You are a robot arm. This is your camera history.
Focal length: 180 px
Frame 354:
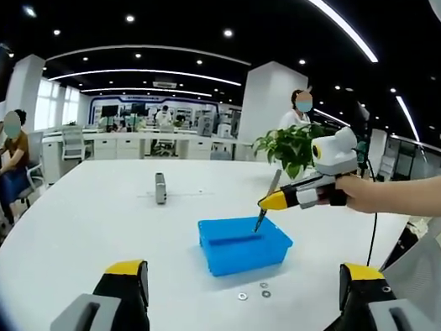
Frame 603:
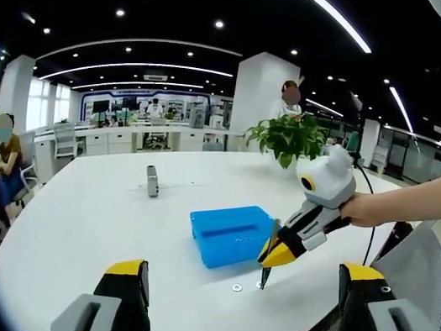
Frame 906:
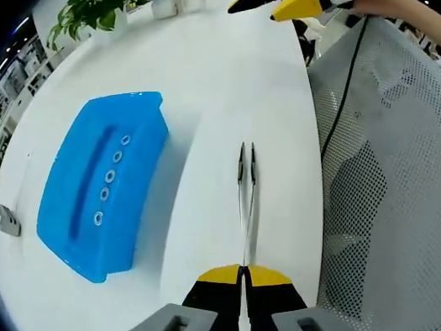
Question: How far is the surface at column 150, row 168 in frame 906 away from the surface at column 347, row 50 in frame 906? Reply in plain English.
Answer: I get 0.307 m.

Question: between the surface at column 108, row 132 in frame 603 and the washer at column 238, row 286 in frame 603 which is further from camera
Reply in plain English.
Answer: The surface at column 108, row 132 in frame 603 is deeper.

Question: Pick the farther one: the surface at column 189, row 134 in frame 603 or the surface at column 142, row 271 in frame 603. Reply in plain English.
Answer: The surface at column 189, row 134 in frame 603, it's more distant.

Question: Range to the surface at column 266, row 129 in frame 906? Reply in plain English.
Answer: That's 0.184 m.

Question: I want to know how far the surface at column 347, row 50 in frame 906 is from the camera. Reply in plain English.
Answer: That's 0.171 m.

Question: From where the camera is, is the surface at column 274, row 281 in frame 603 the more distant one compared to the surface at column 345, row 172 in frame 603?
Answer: Yes.

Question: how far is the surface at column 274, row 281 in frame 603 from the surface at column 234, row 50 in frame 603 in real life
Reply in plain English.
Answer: Estimated: 4.108 m.

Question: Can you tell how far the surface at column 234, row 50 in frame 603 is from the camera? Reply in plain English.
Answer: Depth: 3.309 m.

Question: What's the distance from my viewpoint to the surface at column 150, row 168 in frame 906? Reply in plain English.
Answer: 0.165 m, roughly.

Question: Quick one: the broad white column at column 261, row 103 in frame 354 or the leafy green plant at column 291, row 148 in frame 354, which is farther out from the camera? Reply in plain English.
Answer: The broad white column is the farther one.

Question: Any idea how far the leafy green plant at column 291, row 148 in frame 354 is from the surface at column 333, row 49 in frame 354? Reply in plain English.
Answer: 2.567 m

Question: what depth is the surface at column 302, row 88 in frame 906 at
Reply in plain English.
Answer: Roughly 0.215 m.

